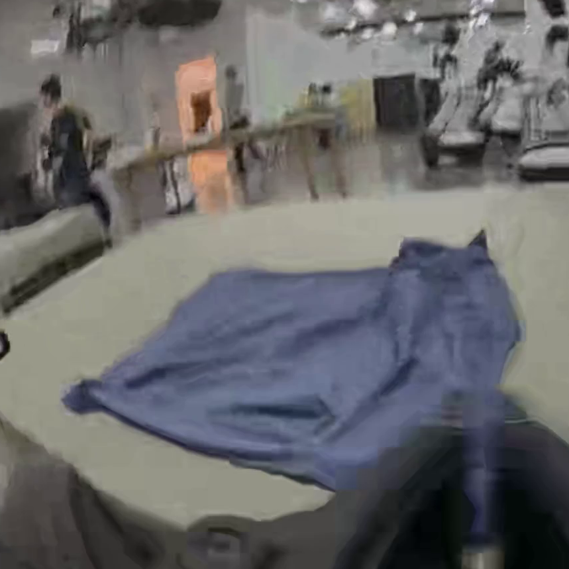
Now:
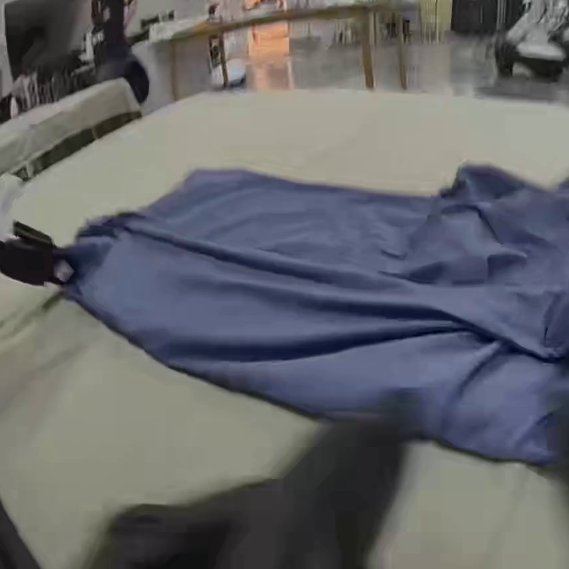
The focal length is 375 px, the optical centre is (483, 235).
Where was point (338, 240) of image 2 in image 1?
[334, 297]
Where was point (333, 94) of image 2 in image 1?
[283, 207]
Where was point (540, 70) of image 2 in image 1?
[463, 156]
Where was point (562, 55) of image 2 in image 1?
[479, 139]
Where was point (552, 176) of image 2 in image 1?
[465, 239]
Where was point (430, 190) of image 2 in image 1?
[385, 262]
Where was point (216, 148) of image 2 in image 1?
[214, 256]
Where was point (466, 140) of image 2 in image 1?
[403, 224]
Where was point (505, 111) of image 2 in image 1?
[433, 199]
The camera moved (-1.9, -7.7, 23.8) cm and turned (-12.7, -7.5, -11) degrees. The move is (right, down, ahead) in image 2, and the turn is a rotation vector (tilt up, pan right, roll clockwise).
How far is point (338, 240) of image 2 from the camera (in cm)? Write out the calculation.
Match in image 1: (334, 297)
Lens distortion: too large to triangulate
Estimated depth ≈ 36.5 cm
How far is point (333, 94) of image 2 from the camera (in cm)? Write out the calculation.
Match in image 1: (283, 207)
Lens distortion: too large to triangulate
Estimated depth ≈ 98.9 cm
